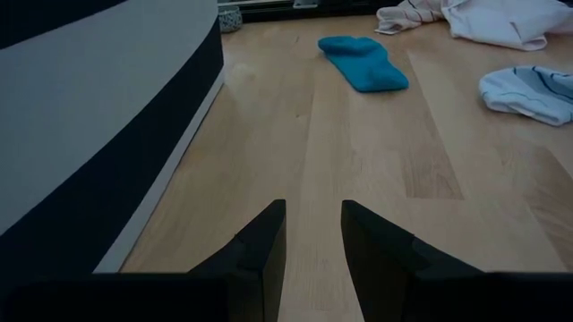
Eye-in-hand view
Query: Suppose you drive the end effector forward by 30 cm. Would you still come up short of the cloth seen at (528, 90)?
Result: nope
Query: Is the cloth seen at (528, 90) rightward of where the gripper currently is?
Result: yep
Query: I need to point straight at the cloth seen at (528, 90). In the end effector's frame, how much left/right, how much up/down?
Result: 23.4 cm right; 2.7 cm up
